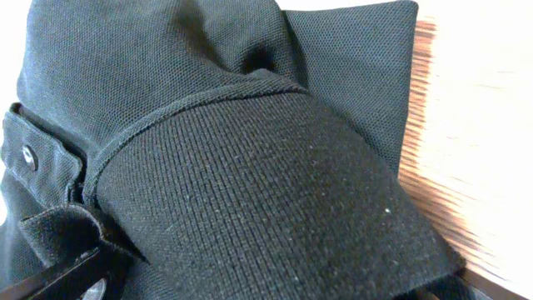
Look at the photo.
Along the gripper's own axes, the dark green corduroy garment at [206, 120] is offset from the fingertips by 1.6 cm to the left, 4.8 cm up and 0.2 cm back.
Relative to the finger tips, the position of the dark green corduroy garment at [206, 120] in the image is higher.
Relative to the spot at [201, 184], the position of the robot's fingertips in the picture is lower.
